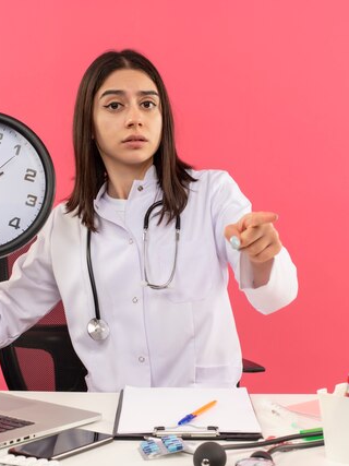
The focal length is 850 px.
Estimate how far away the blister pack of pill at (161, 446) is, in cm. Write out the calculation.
Edge pixels: (138, 450), (183, 441)
Real size parallel to the image plane ≈ 7.4 cm
Size in the image = √((183 − 138)² + (450 − 441)²) = 46 px
Distance = focal length × real size / size in the image = 850 × 7.4 / 46 = 136.7 cm
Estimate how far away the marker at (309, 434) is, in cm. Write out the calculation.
Edge pixels: (298, 433), (322, 430)
Real size parallel to the image plane ≈ 4.1 cm
Size in the image = √((322 − 298)² + (433 − 430)²) = 24 px
Distance = focal length × real size / size in the image = 850 × 4.1 / 24 = 145.2 cm
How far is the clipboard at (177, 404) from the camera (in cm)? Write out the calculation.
Edge pixels: (116, 412), (255, 413)
Real size parallel to the image plane ≈ 26.0 cm
Size in the image = √((255 − 116)² + (413 − 412)²) = 139 px
Distance = focal length × real size / size in the image = 850 × 26.0 / 139 = 159.0 cm
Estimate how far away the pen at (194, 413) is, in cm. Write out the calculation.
Edge pixels: (177, 425), (215, 400)
Real size parallel to the image plane ≈ 8.4 cm
Size in the image = √((215 − 177)² + (425 − 400)²) = 45 px
Distance = focal length × real size / size in the image = 850 × 8.4 / 45 = 158.7 cm
